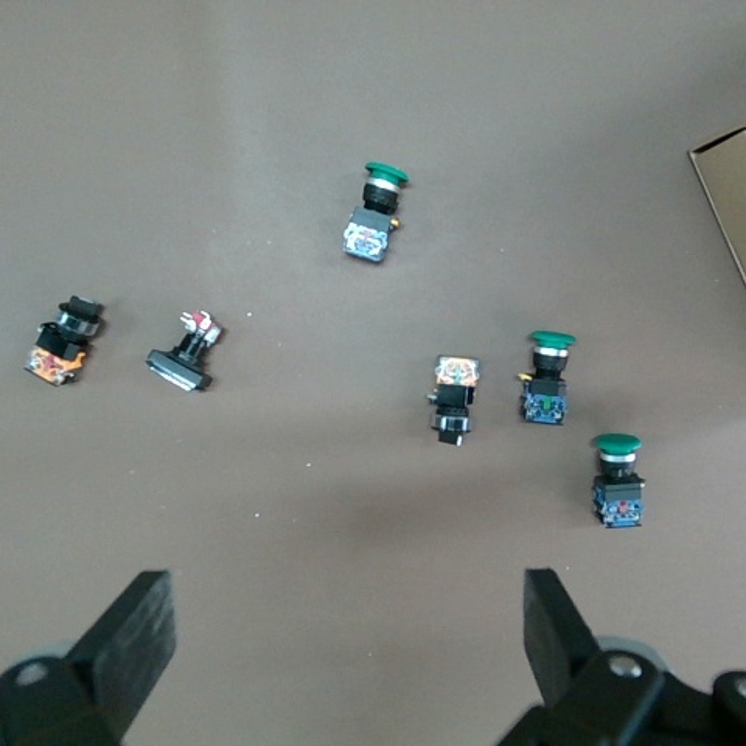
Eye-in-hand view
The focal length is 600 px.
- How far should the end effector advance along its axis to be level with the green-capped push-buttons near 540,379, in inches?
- 14 in or so.
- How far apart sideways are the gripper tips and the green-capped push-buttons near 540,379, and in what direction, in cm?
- Roughly 14 cm to the right for the green-capped push-buttons near 540,379.
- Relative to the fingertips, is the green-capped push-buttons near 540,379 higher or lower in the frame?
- In the frame, the green-capped push-buttons near 540,379 appears higher than the fingertips.
